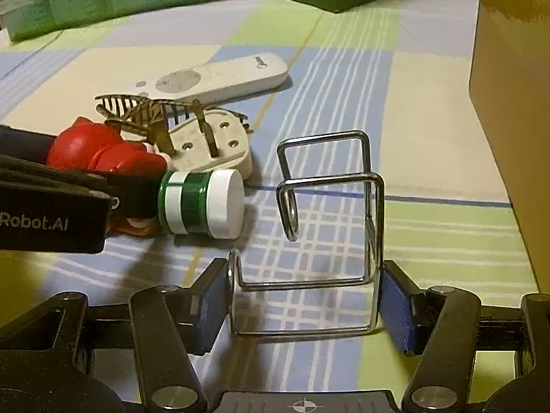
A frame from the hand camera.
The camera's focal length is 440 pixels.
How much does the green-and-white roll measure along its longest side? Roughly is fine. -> 4 centimetres.
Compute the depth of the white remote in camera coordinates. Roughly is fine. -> 29 centimetres.
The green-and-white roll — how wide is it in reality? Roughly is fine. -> 3 centimetres.
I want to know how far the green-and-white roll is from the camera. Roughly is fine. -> 18 centimetres.
